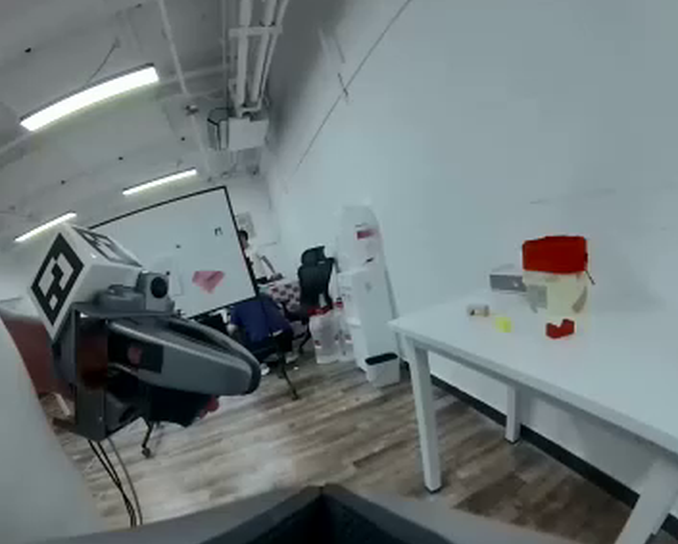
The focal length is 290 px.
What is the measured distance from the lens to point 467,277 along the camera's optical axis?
1400 mm

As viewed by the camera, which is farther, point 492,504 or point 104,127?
point 104,127

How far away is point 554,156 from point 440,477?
4.295 feet

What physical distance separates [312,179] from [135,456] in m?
3.009

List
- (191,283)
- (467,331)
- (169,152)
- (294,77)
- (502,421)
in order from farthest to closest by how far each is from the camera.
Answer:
(169,152)
(294,77)
(191,283)
(502,421)
(467,331)

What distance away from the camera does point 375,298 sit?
7.023 feet

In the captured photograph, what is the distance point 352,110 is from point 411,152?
0.713 meters

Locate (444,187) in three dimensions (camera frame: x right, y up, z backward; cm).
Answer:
(51.4, 42.7, -141.6)

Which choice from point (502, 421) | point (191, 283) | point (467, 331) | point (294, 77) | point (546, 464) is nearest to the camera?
point (467, 331)

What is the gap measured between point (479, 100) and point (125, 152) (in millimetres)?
4577

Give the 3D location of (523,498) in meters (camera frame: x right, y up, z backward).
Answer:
(0.740, -0.820, -0.787)

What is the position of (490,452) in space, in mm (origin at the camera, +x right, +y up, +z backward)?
(725, -793, -1080)

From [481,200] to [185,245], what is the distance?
188.1 centimetres

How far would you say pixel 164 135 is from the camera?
145.95 inches

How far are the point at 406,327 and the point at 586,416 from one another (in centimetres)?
56.5

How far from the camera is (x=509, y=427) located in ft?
3.676

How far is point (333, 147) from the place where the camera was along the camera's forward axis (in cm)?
243.5

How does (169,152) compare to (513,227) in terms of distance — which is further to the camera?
(169,152)

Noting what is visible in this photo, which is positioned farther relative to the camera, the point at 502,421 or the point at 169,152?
the point at 169,152

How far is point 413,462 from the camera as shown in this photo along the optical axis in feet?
3.776

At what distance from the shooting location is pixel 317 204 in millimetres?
3091

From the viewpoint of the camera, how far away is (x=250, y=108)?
3.015 metres

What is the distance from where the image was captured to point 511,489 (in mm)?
850
